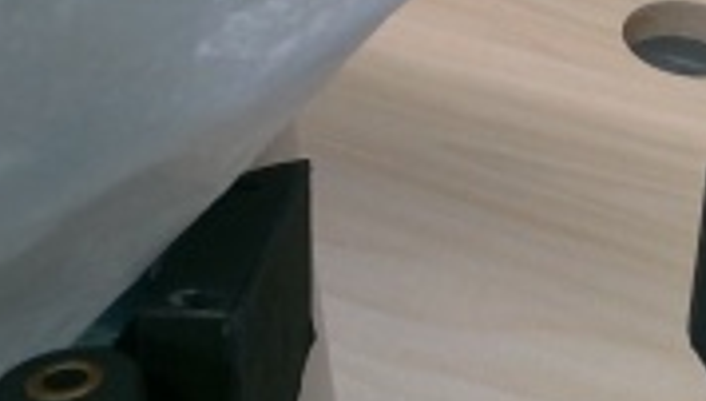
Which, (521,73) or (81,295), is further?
(521,73)

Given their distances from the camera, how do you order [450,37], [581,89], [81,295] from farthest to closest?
[450,37], [581,89], [81,295]

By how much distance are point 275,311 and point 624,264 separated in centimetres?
18.8

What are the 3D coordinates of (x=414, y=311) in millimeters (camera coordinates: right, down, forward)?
(18, 31, 246)

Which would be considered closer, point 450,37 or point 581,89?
point 581,89

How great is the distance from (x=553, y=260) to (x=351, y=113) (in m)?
0.093

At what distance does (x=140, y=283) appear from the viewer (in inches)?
3.24

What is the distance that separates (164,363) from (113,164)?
0.018 m

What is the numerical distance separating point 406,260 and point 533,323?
0.140 feet

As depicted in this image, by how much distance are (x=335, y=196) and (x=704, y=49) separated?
0.537 feet

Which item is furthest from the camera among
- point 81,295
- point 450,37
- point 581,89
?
point 450,37

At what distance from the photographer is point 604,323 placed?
0.779 ft

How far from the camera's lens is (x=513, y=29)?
1.093ft

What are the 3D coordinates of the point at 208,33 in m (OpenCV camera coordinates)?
(-0.013, -0.016, 0.081)

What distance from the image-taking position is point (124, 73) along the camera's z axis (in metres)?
0.078

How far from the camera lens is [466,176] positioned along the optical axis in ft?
0.918

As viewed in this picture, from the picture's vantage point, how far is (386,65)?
1.060 feet

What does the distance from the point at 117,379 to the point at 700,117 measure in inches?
10.51

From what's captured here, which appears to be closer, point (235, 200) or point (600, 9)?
point (235, 200)

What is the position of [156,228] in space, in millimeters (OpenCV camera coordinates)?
(-18, 3, 82)

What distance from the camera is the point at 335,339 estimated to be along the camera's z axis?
24.1 centimetres

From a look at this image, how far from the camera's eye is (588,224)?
262 millimetres

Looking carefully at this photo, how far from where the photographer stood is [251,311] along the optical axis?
0.246 ft
